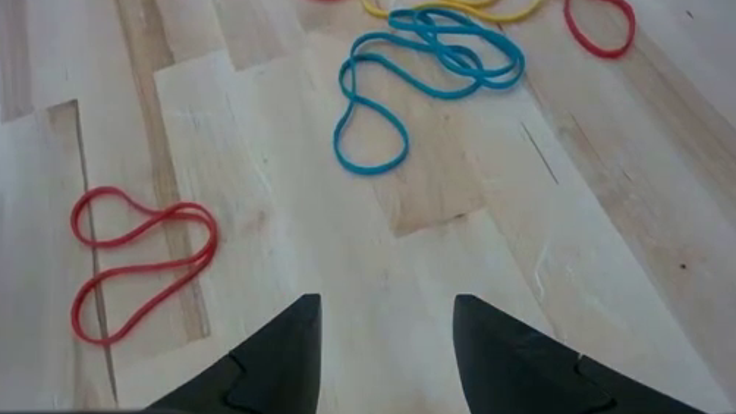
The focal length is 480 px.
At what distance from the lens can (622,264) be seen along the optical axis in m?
0.199

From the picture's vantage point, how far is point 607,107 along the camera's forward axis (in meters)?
0.234

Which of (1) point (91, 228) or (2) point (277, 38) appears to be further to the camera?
(2) point (277, 38)

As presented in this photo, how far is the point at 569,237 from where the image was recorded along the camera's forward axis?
0.674ft

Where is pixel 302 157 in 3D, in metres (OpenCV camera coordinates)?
(-0.032, -0.024, 0.230)

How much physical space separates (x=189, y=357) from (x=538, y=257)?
0.497ft

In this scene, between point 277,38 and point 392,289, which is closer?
point 392,289

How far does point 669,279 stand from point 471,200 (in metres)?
0.085

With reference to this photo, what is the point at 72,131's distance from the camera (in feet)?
0.805

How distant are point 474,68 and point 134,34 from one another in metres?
0.194

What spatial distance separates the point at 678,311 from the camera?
0.189m

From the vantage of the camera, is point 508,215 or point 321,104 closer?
point 508,215

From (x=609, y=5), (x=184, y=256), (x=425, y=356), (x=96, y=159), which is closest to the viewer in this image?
(x=425, y=356)

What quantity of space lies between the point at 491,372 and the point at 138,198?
0.197 metres

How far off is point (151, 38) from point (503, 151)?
20.5cm

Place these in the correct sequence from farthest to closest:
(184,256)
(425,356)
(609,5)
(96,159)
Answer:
(609,5) → (96,159) → (184,256) → (425,356)

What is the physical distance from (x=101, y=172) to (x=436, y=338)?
0.594 feet

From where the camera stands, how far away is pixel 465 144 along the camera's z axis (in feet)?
0.750

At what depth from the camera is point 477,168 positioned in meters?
0.223

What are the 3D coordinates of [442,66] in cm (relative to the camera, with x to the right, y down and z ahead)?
(3.8, -7.2, 25.0)

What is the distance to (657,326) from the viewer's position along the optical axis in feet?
0.614

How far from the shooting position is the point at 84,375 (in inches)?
7.42

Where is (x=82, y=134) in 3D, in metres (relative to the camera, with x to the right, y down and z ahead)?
(-0.150, -0.038, 0.244)
